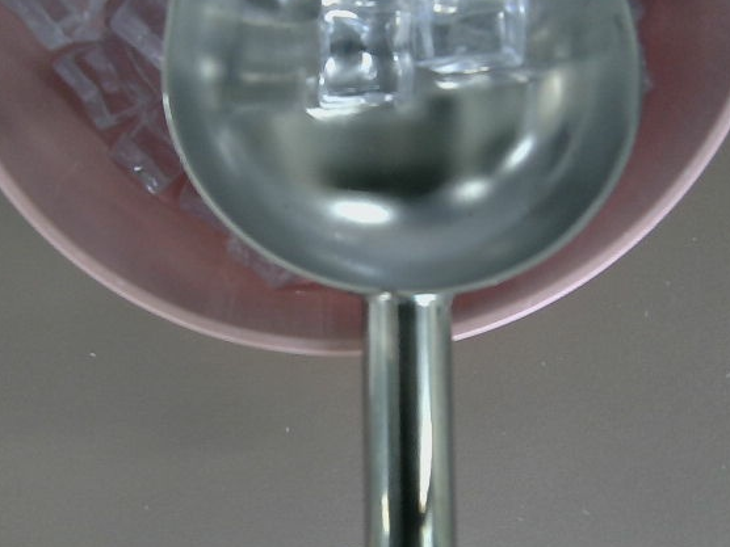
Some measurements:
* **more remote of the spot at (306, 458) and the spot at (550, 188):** The spot at (306, 458).
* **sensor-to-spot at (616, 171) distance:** 0.139 m.
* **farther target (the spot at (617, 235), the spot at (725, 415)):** The spot at (725, 415).
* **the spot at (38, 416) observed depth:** 0.239 m.
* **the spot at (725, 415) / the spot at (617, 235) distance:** 0.133 m.
